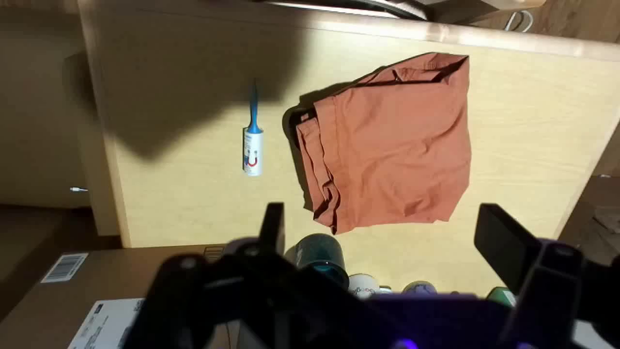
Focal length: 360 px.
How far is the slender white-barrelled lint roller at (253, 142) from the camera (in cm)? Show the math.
Actual span ≈ 16.3 cm
Edges: (253, 84), (253, 176)
Apparent span = 176 - 84 = 92 px
Depth = focal length · actual span / apparent span = 360 · 16.3 / 92 = 63.8 cm
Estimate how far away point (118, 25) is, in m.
0.525
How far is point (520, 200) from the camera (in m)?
0.708
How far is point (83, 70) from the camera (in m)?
0.574
